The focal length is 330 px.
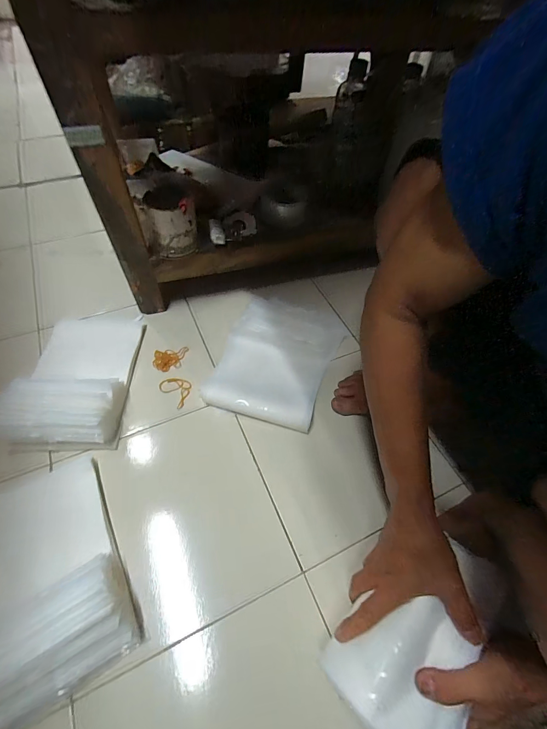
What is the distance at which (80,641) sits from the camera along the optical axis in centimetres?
35.7

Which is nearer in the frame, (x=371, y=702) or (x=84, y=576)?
(x=371, y=702)

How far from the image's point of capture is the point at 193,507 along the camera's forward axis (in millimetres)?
520

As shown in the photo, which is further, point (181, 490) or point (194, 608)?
point (181, 490)

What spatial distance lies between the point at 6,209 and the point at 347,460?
1.231 meters

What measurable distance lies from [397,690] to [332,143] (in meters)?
0.832

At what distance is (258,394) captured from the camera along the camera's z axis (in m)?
0.593

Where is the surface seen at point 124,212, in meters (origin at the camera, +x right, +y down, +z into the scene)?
(-0.239, -0.244, 0.522)

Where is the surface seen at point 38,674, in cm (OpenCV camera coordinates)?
(-24.8, 32.7, 34.3)

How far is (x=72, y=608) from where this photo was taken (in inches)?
14.49

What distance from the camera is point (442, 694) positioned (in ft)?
0.962

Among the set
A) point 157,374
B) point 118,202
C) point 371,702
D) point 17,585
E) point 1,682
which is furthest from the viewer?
point 157,374

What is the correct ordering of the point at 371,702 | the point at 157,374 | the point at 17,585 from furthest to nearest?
the point at 157,374
the point at 17,585
the point at 371,702

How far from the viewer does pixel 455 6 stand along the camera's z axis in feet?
1.510

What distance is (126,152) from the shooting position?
29.58 inches

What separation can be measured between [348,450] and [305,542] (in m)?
0.160

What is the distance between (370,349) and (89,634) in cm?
44.3

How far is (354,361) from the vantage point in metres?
0.667

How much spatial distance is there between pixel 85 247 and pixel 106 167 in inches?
16.42

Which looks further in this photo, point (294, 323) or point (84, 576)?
point (294, 323)

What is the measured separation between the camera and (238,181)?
0.701 metres

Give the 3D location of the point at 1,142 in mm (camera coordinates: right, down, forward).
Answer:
(-901, -734, 1077)

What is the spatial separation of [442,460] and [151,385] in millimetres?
531
